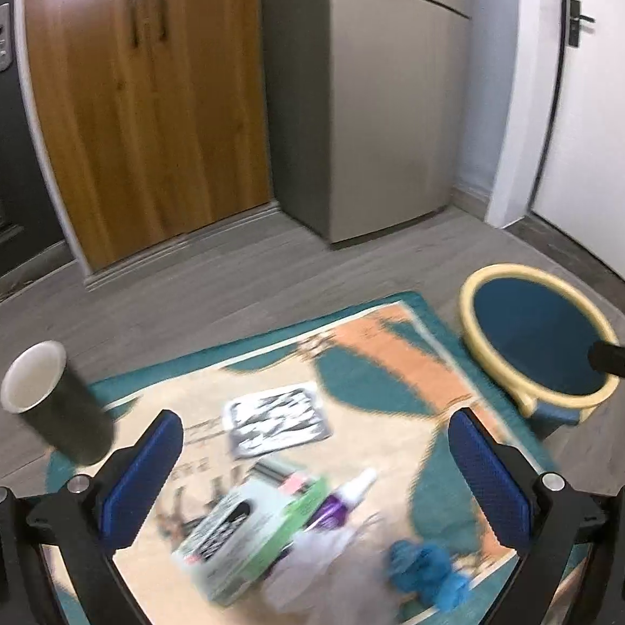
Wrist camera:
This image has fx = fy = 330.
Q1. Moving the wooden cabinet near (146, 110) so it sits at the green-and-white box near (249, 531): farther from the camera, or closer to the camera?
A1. closer

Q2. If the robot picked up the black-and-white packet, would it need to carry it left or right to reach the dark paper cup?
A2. left

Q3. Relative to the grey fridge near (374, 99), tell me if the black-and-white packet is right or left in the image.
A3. left

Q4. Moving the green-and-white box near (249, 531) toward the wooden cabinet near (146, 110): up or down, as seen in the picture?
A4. up

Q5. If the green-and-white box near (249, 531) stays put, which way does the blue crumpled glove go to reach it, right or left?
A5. left

